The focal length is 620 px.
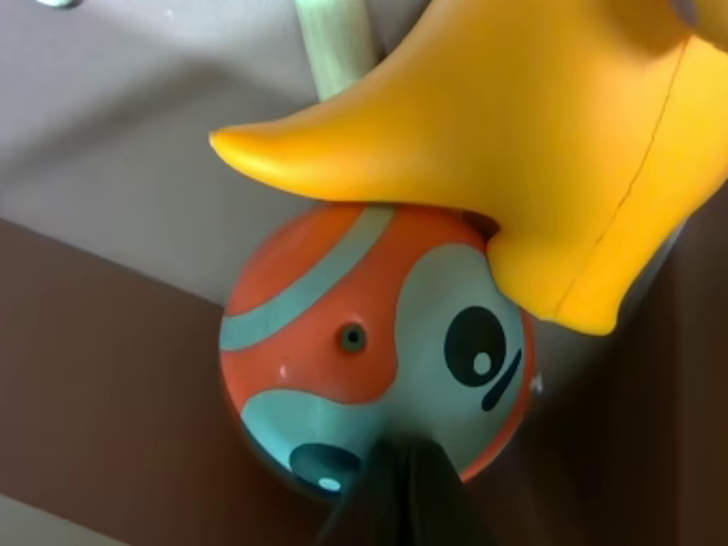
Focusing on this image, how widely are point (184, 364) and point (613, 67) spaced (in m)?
0.105

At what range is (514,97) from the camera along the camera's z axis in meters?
0.088

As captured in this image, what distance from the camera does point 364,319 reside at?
9.6 cm

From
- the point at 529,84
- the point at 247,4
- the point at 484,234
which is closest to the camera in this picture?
the point at 529,84

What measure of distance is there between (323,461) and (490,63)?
0.066 meters

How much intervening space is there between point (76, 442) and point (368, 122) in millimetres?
74

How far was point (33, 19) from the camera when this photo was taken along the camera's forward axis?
153mm

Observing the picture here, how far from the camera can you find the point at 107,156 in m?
0.161

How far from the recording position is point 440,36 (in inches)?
3.62

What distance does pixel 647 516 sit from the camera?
0.116 m

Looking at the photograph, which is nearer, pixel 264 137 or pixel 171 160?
pixel 264 137

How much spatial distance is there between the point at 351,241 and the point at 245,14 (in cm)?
7.6

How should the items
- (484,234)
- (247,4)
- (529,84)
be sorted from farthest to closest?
(247,4) → (484,234) → (529,84)

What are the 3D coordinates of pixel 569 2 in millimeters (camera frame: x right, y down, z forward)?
(28, -37, 81)

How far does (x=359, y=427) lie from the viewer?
0.096m

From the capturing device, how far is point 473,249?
0.104 metres

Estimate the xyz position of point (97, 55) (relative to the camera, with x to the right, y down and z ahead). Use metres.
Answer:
(-0.066, -0.054, 0.153)

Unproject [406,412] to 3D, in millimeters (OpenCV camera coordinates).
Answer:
(7, 22, 96)

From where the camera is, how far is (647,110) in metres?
0.082

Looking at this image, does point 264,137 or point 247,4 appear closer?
point 264,137

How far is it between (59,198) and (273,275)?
9.5 cm

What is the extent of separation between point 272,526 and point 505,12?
0.295 ft

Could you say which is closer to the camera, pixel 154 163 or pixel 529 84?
pixel 529 84
